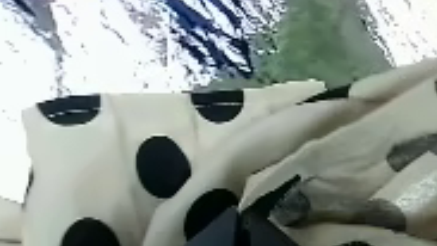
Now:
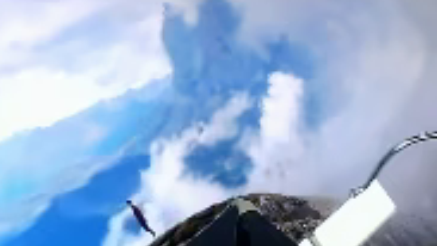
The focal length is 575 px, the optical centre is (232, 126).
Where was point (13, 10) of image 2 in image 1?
out of view
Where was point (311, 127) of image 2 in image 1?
out of view
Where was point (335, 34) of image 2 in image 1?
out of view
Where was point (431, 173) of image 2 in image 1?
out of view
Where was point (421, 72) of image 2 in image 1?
out of view
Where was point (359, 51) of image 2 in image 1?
out of view
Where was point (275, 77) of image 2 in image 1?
out of view
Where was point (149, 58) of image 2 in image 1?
out of view
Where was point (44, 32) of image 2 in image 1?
out of view
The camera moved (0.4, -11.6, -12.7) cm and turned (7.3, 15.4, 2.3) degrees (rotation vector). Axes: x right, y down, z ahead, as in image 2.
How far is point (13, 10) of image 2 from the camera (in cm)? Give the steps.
In image 1: out of view, so can't triangulate
Depth ≈ 48.6 cm
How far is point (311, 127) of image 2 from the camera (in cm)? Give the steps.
In image 1: out of view, so can't triangulate
Depth ≈ 60.7 cm
